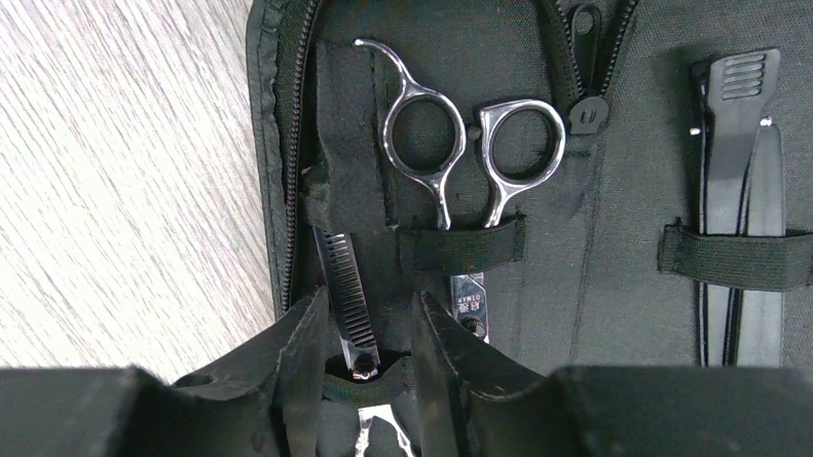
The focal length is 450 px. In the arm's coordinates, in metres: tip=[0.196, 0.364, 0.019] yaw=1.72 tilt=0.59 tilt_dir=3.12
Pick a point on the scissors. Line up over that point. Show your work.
Scissors: pixel (466, 283)
Spot straight below the gripper: (370, 297)
Gap right in the picture ~ 0.031 m
Gap up in the picture ~ 0.005 m
Picture right, in the arm's axes = (cos(yaw), sin(yaw)) = (cos(1.72), sin(1.72)) = (-0.149, 0.989)
Picture up, in the arm's axes = (-sin(yaw), cos(yaw)) = (-0.989, -0.149)
Move = gap right * picture right + gap up * picture up = 0.031 * (-0.149, 0.989) + 0.005 * (-0.989, -0.149) = (-0.010, 0.030) m
Target = tip + move = (0.196, 0.364) + (-0.010, 0.030) = (0.186, 0.394) m
Distance to move = sqrt((-0.010)**2 + 0.030**2) = 0.032 m
Lined up to begin with (within 0.02 m)? 0.032 >= 0.02, so no
